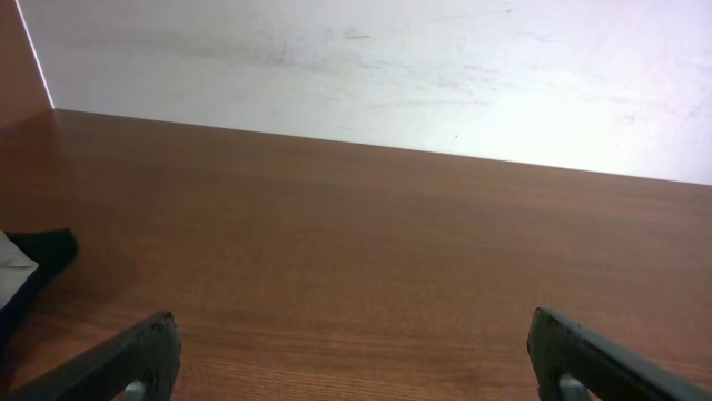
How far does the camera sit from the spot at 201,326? 28.6 cm
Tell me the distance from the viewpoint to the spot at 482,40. 52.9 cm
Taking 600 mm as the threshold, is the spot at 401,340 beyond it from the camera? no
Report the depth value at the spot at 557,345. 8.2 cm
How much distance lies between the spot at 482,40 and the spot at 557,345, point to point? 53.9 cm
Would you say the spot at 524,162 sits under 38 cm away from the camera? no
